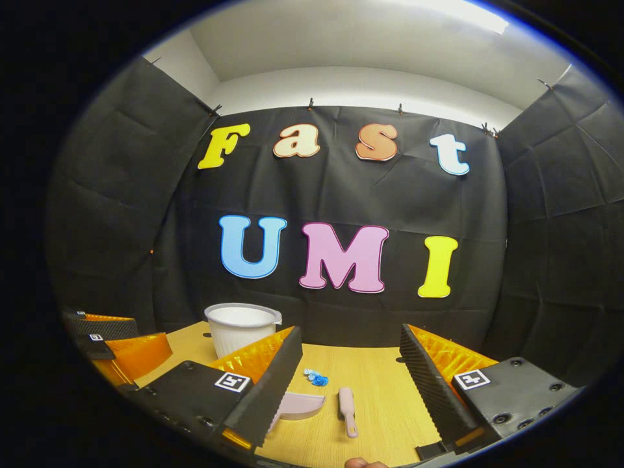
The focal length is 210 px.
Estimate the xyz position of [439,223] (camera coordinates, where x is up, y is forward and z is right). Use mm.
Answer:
(54, 733, 515)

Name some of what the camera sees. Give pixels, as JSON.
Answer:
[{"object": "broom", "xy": [346, 402]}]

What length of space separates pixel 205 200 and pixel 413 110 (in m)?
1.182

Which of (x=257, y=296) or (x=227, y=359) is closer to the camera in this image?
(x=227, y=359)

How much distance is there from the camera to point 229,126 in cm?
92.9

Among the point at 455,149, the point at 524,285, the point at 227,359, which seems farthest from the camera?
the point at 455,149

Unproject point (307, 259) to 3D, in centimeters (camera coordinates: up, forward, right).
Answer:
(-11.3, 80.8, -2.0)

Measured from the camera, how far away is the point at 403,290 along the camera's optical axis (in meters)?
0.738

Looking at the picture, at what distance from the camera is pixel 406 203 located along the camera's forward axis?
0.764 meters

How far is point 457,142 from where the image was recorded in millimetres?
744

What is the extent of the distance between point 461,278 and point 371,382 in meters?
0.606

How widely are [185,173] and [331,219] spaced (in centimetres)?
81.8

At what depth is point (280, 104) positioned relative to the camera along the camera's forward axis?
942 millimetres

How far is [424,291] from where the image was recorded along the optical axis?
72.3cm

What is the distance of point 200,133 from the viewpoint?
0.892 meters

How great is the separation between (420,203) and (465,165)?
0.354 metres

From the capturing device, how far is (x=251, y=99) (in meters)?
0.976

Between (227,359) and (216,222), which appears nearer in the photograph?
(227,359)
